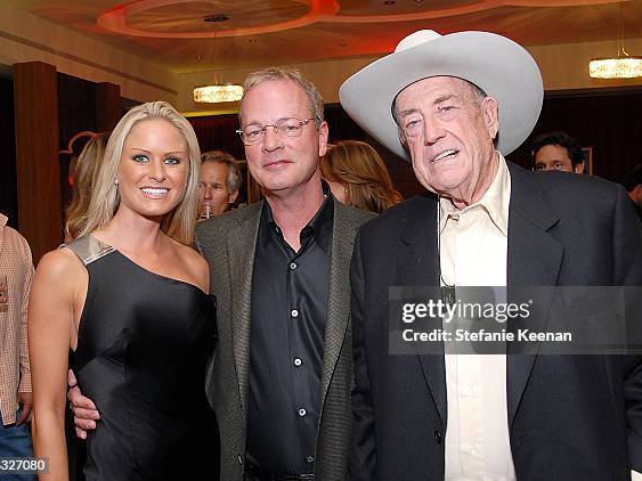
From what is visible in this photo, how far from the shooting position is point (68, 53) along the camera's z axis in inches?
370

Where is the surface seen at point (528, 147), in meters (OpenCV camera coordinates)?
(3.06, -1.37, 11.37)

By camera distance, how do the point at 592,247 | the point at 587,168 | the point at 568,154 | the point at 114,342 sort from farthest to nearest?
the point at 587,168
the point at 568,154
the point at 114,342
the point at 592,247

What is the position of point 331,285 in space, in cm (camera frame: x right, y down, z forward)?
(3, 12, 213)

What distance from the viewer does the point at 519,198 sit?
1749 mm

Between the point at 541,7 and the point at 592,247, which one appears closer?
the point at 592,247

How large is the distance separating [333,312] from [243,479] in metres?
0.53

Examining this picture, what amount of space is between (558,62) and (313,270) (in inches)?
368

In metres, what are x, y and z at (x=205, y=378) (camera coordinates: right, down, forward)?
(-0.35, 0.42, 2.32)

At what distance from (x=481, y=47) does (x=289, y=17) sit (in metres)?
7.28

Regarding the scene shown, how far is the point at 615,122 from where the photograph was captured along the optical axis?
1116 cm

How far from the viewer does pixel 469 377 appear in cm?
170

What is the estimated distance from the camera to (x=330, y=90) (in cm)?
1127

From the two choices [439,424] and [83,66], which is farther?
[83,66]

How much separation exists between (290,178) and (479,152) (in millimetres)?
610

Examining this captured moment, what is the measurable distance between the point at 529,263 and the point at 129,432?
3.84ft

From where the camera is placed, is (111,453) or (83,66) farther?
(83,66)

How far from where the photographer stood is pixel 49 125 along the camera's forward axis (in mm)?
8403

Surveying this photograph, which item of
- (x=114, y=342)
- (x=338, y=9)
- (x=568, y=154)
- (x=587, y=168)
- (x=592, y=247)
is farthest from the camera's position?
(x=587, y=168)

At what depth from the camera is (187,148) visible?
2307mm

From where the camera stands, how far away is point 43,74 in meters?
8.40

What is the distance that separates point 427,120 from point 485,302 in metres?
0.44

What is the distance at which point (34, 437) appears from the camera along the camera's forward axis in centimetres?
206
